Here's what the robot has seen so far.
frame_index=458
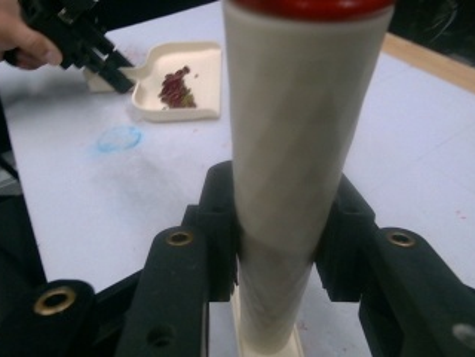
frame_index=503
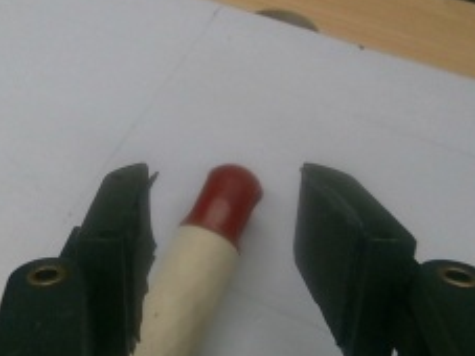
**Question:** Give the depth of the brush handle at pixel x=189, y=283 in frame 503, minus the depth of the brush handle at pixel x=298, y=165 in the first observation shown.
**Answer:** 80 millimeters

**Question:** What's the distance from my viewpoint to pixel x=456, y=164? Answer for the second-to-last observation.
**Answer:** ~312 millimeters

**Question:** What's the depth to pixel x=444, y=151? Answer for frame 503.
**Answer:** ~210 millimeters

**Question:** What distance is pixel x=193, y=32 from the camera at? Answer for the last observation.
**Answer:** ~243 millimeters

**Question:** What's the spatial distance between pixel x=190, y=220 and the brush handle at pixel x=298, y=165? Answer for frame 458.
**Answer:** ~33 millimeters

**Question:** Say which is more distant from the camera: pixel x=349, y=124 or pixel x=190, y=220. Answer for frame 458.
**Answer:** Pixel x=190, y=220

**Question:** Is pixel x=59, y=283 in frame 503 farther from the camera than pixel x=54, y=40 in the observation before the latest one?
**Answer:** No

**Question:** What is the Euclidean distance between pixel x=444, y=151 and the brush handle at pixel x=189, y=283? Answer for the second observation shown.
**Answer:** ~133 millimeters

